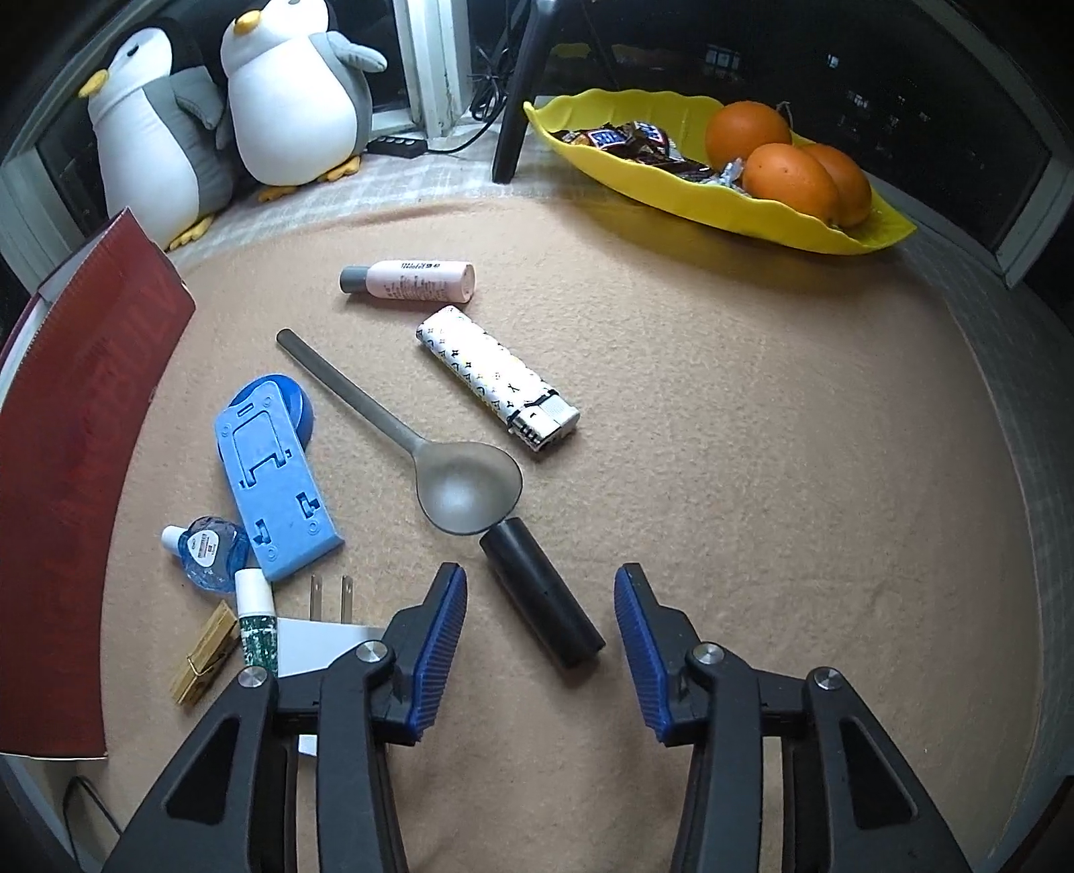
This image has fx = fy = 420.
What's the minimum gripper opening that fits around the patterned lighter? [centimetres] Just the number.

2.3

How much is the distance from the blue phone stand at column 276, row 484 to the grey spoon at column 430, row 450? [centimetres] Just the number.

6.4

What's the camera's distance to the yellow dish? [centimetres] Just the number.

16.5

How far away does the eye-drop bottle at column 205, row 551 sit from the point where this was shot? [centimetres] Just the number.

12.3

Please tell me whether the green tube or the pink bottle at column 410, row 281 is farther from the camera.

pink bottle

